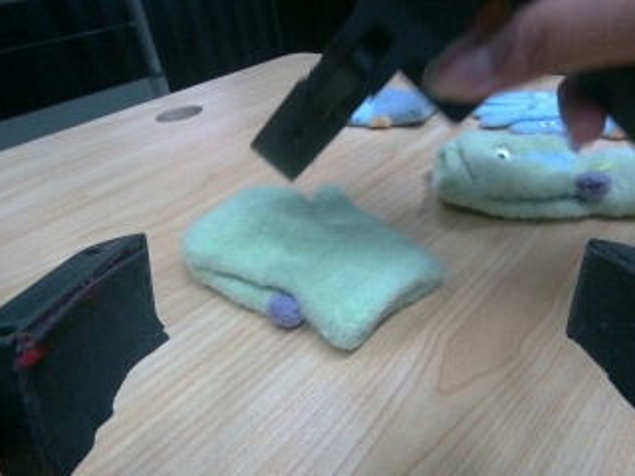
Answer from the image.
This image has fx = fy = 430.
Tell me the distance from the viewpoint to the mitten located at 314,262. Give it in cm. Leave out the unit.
18.8

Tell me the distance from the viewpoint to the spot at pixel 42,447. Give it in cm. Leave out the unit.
6.3

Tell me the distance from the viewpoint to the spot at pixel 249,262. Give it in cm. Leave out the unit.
19.1

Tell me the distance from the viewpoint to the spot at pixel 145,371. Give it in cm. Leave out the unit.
17.0

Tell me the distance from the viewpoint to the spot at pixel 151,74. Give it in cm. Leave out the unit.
167.9

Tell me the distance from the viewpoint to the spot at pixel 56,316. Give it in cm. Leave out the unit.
6.6

